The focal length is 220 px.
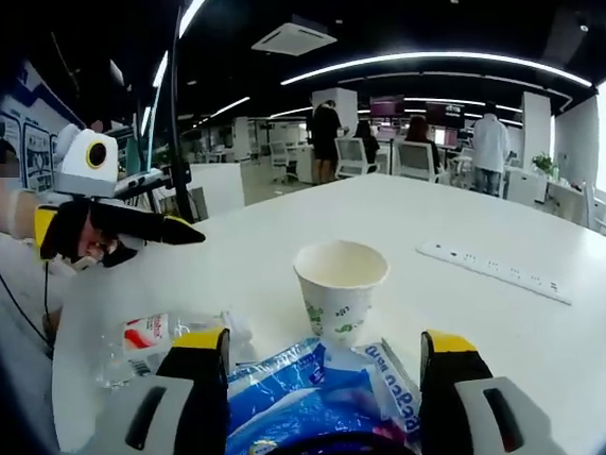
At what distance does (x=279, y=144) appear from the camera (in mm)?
4735

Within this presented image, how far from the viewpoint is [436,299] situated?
0.714 feet

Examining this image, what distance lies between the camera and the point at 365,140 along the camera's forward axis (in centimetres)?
250.4

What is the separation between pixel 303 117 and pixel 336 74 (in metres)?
1.442

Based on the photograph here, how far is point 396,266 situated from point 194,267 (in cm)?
30.8

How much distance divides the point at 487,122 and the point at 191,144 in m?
5.805

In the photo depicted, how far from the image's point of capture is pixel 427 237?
14.20 inches

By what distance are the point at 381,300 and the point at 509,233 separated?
0.397 meters

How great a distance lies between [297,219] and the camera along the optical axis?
0.490 meters

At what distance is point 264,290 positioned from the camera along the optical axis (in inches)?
10.49

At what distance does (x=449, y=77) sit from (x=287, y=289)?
562.8 cm

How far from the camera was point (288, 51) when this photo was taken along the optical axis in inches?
110.64

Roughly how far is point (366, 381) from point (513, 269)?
31.9 centimetres

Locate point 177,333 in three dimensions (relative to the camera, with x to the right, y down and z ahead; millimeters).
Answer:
(-98, 79, 139)

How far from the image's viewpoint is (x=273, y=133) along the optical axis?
5.188m

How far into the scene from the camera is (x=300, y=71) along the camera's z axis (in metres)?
4.135

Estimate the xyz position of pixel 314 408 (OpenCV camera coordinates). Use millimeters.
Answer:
(4, 108, 102)

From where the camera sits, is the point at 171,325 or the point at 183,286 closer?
the point at 171,325

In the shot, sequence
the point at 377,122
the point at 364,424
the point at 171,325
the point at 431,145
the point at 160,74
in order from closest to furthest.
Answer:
the point at 364,424
the point at 171,325
the point at 160,74
the point at 431,145
the point at 377,122

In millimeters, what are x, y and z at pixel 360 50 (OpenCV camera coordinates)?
(921, -3134, 2940)

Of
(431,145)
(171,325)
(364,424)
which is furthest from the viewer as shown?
(431,145)

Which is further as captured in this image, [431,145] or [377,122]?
[377,122]

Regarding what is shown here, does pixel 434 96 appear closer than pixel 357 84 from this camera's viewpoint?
Yes
